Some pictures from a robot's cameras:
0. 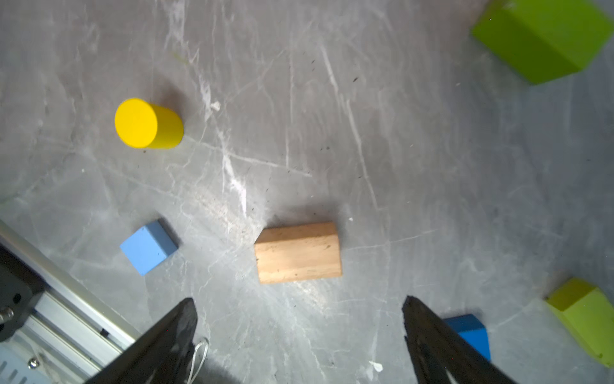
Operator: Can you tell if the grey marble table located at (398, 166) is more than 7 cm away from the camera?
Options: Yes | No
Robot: Yes
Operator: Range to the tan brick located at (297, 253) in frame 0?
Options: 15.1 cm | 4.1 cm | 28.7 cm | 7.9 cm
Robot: 15.1 cm
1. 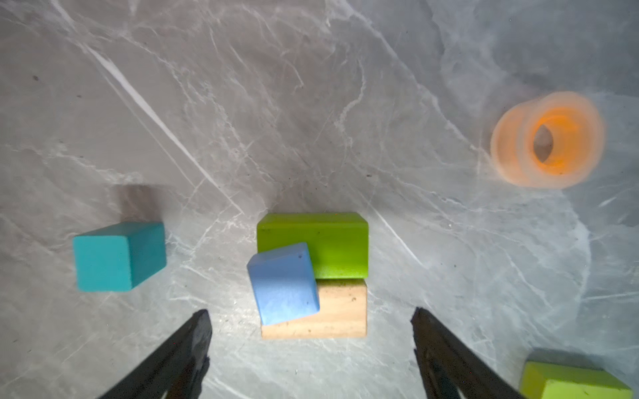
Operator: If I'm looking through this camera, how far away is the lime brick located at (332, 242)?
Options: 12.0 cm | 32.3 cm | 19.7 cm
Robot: 12.0 cm
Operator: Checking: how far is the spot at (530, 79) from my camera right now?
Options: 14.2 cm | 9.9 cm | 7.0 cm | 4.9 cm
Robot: 14.2 cm
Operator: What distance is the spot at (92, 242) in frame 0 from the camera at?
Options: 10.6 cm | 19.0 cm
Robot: 19.0 cm
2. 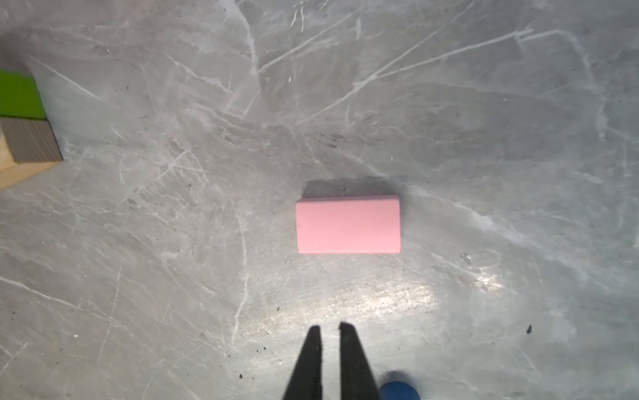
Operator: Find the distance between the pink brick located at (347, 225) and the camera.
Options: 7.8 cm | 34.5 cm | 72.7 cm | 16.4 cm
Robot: 16.4 cm
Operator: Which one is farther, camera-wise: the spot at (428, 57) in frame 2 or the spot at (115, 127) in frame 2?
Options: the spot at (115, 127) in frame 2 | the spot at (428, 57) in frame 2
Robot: the spot at (115, 127) in frame 2
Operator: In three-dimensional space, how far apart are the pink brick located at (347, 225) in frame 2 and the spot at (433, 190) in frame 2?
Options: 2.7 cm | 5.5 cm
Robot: 5.5 cm
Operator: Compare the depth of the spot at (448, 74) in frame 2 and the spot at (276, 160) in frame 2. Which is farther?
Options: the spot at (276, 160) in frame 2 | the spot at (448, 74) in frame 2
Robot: the spot at (276, 160) in frame 2
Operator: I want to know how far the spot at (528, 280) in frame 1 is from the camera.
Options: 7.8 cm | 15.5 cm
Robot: 15.5 cm
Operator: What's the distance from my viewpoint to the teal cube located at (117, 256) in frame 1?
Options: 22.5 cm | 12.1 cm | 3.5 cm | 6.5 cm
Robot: 12.1 cm
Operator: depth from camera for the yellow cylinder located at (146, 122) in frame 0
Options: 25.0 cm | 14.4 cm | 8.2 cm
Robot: 14.4 cm
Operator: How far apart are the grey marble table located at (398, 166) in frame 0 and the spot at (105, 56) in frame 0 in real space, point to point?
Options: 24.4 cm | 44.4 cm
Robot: 24.4 cm
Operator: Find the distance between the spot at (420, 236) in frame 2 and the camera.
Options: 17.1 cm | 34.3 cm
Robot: 17.1 cm
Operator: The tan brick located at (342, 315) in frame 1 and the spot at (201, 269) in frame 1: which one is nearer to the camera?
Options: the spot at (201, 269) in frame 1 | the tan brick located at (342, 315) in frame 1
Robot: the tan brick located at (342, 315) in frame 1
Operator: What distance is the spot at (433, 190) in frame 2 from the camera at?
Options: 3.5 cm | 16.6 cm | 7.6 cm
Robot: 16.6 cm
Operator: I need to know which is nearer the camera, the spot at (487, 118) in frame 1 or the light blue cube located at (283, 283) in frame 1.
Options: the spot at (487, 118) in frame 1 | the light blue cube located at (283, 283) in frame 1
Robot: the light blue cube located at (283, 283) in frame 1
